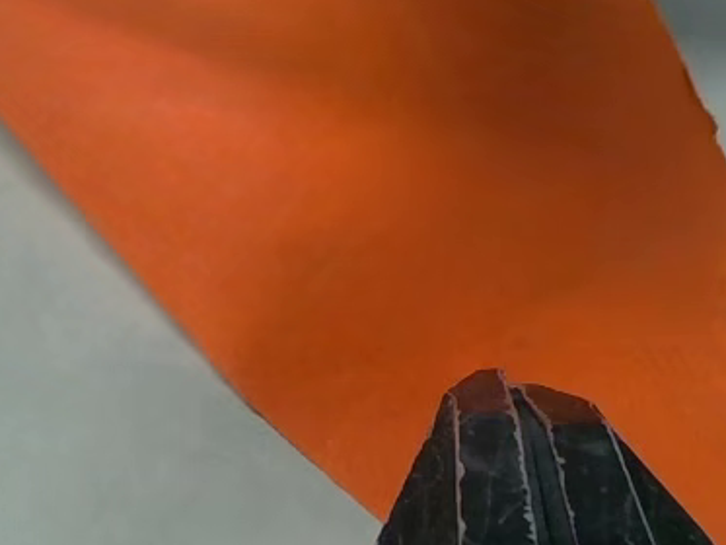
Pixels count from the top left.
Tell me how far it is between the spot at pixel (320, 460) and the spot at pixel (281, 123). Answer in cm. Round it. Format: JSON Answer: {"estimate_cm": 5}
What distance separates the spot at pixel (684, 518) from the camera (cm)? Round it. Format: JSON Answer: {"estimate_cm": 7}
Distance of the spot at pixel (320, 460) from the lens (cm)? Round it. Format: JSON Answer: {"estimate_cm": 10}
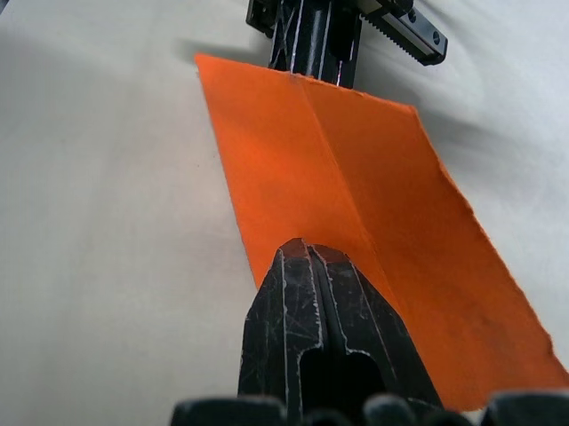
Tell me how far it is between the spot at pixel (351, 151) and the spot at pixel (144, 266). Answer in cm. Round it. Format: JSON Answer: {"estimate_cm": 7}
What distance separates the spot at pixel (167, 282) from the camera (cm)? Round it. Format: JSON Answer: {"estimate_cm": 11}
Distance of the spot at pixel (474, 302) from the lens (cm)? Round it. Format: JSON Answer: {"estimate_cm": 9}
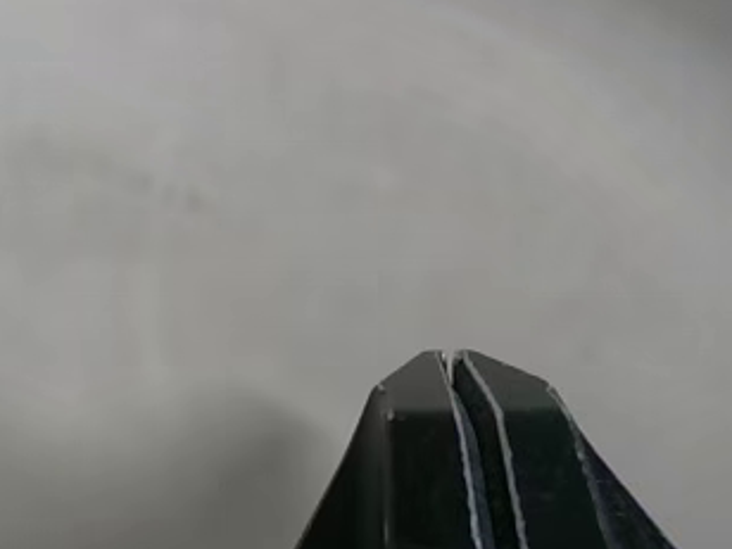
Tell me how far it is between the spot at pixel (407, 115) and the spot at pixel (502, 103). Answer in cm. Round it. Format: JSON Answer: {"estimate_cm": 2}
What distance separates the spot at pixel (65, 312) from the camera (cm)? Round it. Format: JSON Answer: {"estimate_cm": 11}
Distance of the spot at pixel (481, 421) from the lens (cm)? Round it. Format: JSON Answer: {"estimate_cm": 8}
